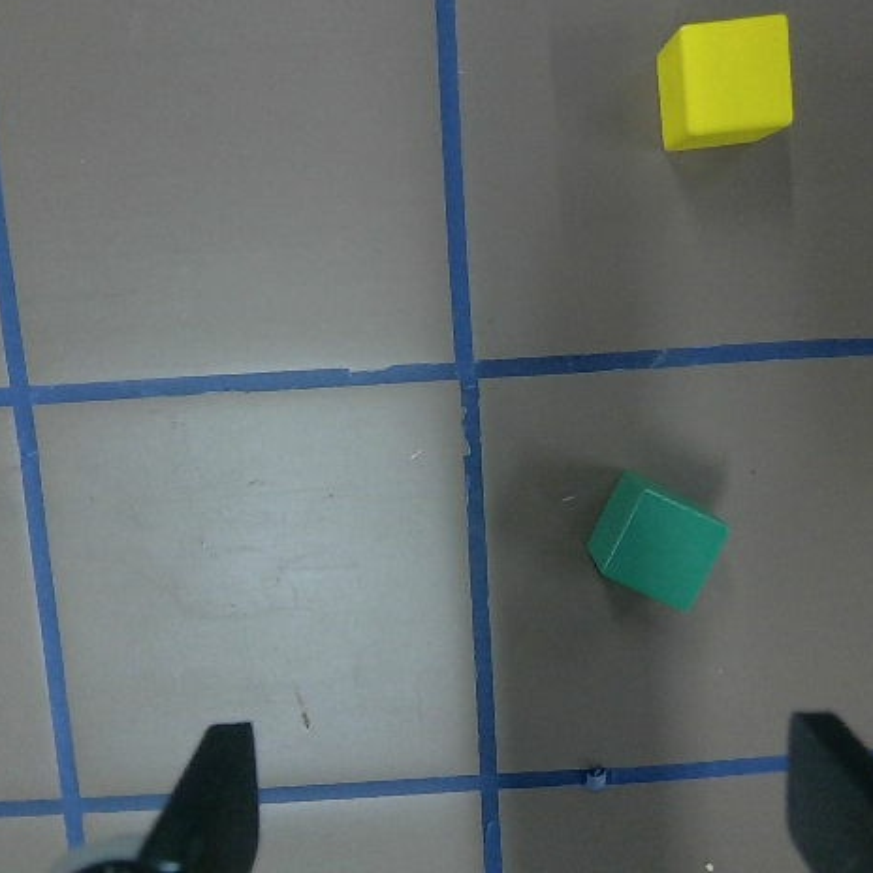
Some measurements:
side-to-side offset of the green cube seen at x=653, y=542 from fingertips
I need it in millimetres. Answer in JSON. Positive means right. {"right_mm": 90}
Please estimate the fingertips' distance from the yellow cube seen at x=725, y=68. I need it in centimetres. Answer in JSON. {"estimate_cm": 34.9}
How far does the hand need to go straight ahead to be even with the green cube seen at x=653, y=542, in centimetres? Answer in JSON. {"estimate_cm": 27.1}
